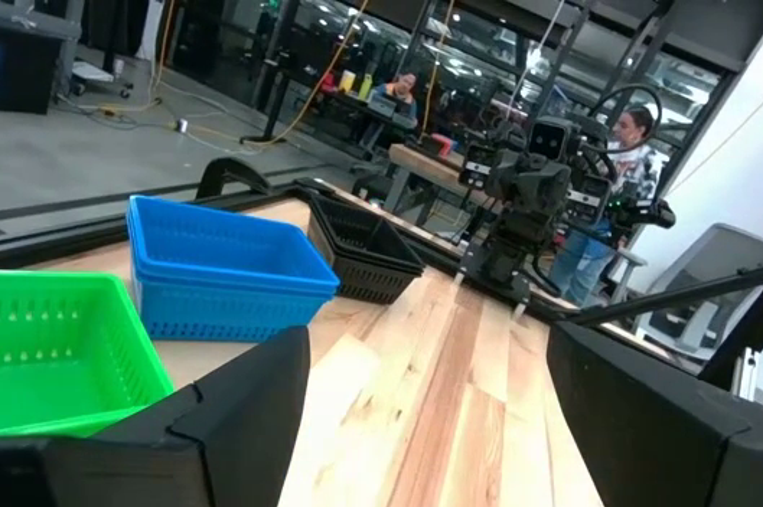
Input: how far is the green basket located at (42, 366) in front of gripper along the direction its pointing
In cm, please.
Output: 15.1
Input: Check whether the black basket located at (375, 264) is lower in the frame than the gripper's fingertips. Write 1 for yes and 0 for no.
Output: 0
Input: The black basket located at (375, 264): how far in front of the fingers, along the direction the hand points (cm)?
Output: 38.8
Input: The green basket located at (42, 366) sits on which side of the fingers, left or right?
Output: left
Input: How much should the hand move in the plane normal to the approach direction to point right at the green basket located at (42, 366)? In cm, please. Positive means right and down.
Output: -22.4, 10.3
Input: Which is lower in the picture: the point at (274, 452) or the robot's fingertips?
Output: the point at (274, 452)
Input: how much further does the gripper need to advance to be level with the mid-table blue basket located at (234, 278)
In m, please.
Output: 0.216
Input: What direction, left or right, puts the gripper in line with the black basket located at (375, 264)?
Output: left
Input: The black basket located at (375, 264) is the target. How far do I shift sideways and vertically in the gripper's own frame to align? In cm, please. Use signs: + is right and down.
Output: -2.2, 12.1
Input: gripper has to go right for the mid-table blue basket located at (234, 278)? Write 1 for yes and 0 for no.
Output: 0
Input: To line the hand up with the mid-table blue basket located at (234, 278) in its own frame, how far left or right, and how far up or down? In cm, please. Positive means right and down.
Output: -12.0, 7.0
